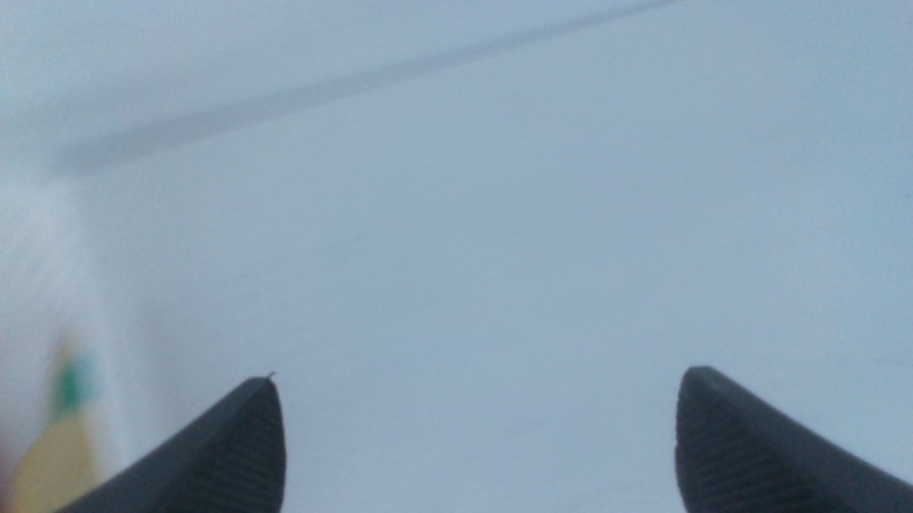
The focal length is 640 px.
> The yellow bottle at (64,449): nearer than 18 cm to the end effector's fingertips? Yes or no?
no
